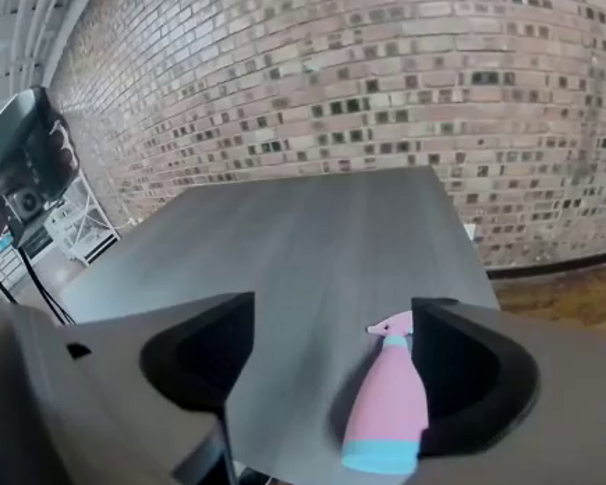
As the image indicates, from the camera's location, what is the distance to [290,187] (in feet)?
2.492

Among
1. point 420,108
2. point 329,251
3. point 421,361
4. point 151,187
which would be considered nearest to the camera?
point 421,361

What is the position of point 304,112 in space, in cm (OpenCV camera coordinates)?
(-0.6, -51.1, 72.4)

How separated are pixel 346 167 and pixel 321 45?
1.627 ft

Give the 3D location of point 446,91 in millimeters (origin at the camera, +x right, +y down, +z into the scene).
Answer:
(487, -497, 487)

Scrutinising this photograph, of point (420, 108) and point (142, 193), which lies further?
point (142, 193)

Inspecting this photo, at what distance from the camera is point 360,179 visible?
682 millimetres

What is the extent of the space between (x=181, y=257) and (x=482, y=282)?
705 millimetres

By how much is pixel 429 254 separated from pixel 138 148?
1819 mm

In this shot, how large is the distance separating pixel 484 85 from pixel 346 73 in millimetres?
505

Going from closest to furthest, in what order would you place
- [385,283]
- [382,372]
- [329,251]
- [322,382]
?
[382,372] < [322,382] < [385,283] < [329,251]

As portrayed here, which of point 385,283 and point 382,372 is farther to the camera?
point 385,283

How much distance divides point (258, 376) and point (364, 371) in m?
0.149

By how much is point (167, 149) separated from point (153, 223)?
0.624 metres

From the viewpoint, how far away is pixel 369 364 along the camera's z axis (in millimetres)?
271

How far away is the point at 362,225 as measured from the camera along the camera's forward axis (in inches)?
19.37

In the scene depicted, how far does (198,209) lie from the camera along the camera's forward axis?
0.809 m

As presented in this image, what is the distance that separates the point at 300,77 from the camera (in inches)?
24.89

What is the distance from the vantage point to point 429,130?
602 millimetres

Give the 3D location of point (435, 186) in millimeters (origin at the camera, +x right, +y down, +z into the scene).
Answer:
(392, -154, 529)

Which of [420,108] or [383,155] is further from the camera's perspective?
[383,155]

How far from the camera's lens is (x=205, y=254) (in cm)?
56.0

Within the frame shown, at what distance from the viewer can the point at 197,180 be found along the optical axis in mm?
1212
